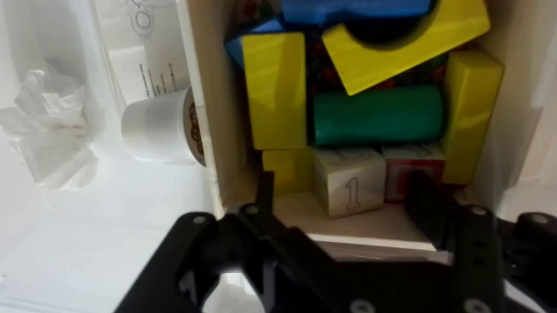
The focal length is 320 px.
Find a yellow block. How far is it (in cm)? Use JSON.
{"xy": [276, 87], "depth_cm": 15.6}
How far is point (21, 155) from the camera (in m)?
0.21
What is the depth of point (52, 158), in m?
0.22
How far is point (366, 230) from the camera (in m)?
0.16
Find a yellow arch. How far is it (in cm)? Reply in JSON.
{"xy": [391, 65], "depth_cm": 13.9}
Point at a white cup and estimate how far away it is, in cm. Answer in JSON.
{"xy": [156, 128], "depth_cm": 17.3}
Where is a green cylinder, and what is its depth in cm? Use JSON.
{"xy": [378, 114], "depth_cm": 15.3}
